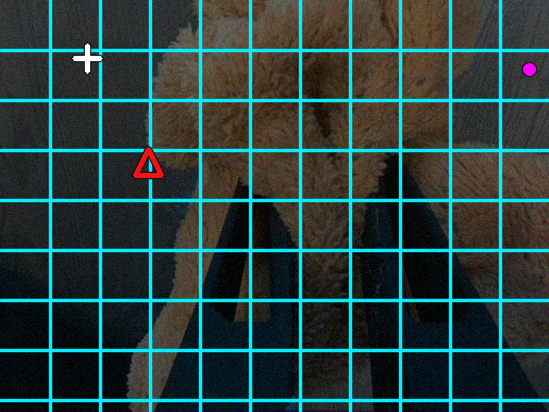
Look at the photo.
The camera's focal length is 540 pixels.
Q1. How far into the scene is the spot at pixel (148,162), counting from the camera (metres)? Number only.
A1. 0.471

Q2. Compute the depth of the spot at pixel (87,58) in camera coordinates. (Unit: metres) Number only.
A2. 0.428

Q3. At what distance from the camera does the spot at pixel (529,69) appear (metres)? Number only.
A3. 0.420

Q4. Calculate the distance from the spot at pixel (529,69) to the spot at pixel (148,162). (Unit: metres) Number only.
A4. 0.328

